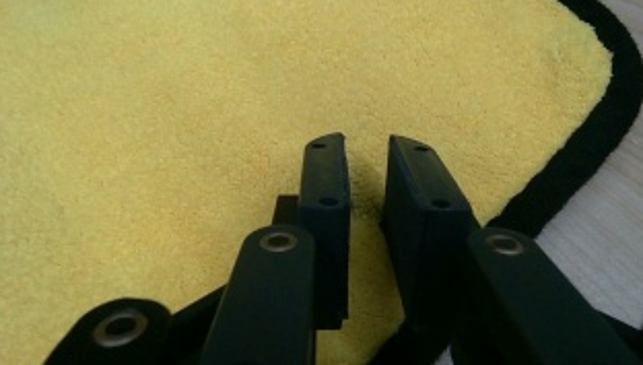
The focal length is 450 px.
Tell me the distance between the camera and the cloth located at (149, 67). [metres] Return JSON. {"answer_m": 0.119}
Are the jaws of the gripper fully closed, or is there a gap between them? The jaws are partly open, with a gap between them.
Point (137, 5) closer than point (153, 256)? Return JSON. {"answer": false}
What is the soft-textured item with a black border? It is a yellow cloth that resembles a towel.
What's the as-the-crow-flies distance from the cloth located at (149, 67) to point (73, 314), in metres? Return JSON. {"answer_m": 0.064}
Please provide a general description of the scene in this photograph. A dark two-fingered gripper is positioned above a yellow, soft-textured cloth with a black border. The cloth covers most of the view, and a pale surface is visible beyond its edge on the right.
